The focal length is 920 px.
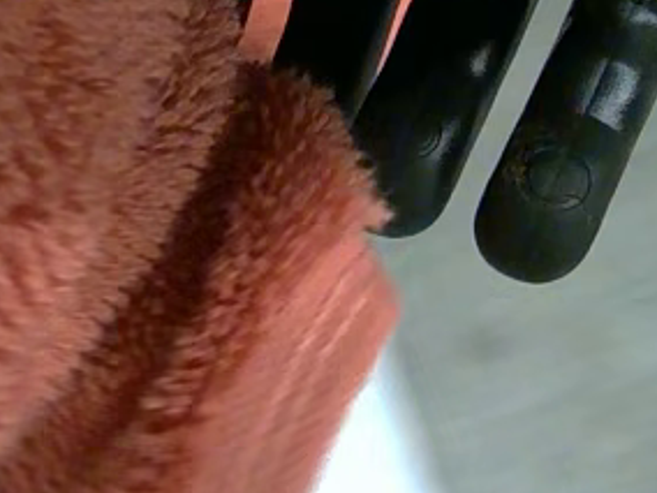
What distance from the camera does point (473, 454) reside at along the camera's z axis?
60.9cm

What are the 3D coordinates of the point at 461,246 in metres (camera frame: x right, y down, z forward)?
(0.088, 0.000, 0.618)

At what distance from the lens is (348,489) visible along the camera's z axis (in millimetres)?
528

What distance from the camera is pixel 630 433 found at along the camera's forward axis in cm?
56.3

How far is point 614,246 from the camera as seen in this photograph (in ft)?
1.875

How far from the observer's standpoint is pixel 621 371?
0.567 m

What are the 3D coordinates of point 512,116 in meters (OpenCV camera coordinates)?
(0.119, -0.084, 0.605)

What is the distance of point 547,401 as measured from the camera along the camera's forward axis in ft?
1.927

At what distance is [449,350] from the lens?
2.031ft

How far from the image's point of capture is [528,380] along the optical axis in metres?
0.593

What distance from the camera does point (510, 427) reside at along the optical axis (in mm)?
598

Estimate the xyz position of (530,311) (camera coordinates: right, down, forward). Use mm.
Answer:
(128, 42, 594)
